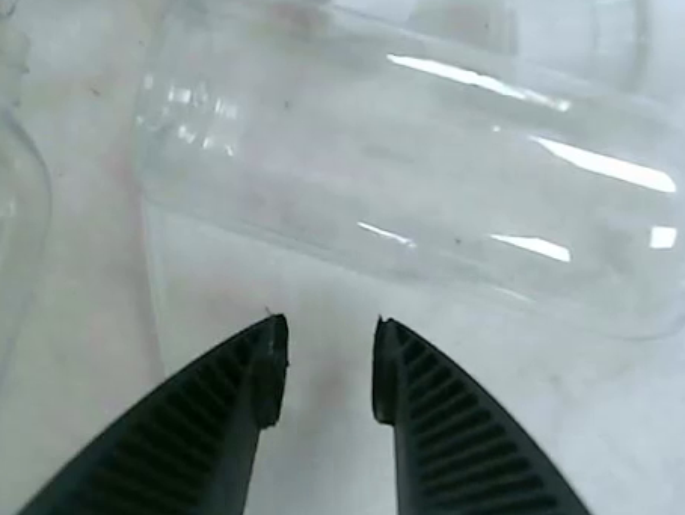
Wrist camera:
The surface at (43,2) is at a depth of one hundred eighty-two millimetres.
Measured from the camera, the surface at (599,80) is one hundred seventy-nine millimetres away.
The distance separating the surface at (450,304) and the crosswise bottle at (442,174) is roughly thirty-four millimetres.
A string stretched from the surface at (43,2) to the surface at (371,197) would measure one hundred two millimetres.
